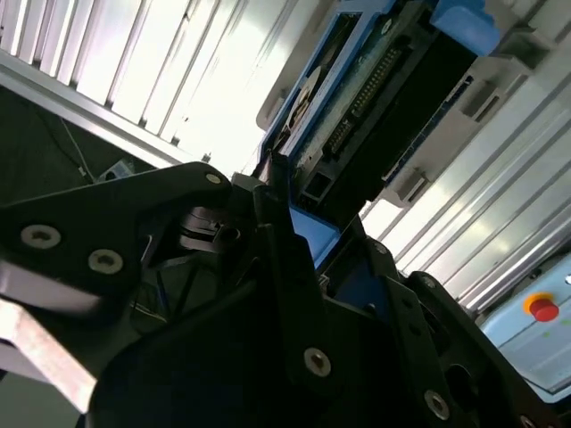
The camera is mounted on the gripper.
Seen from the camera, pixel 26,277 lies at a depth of 2.3 in.
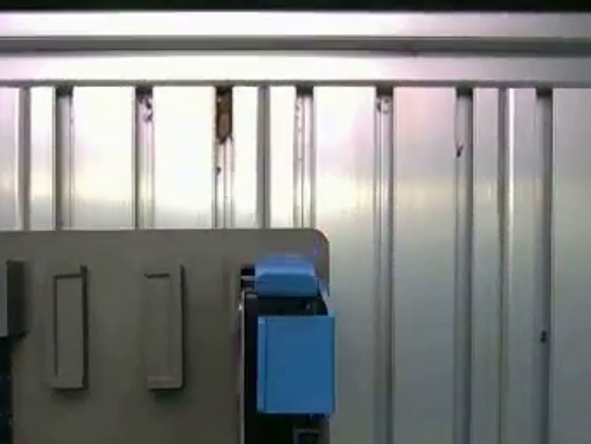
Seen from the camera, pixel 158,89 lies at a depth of 13.7 in.
